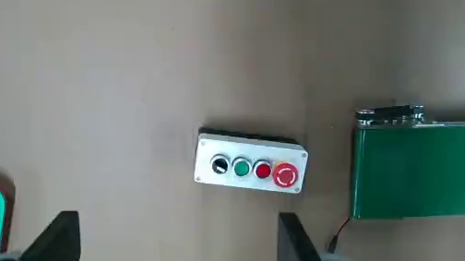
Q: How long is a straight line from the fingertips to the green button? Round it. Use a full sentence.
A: The green button lies roughly 40cm from the fingertips.
